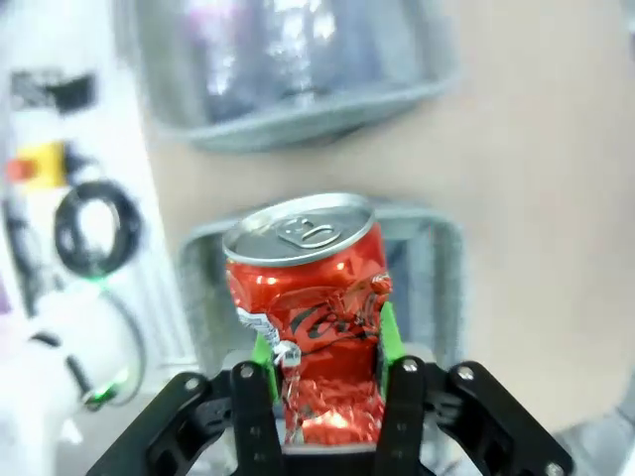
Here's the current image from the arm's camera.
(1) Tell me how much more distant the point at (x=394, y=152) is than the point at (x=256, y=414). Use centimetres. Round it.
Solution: ~23 centimetres.
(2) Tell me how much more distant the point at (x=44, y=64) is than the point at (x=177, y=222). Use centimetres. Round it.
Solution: ~9 centimetres.
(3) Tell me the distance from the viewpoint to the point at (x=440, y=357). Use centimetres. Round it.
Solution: ~33 centimetres.
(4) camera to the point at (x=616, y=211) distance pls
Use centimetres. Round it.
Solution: ~33 centimetres.
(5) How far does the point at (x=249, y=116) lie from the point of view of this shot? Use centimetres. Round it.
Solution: ~31 centimetres.
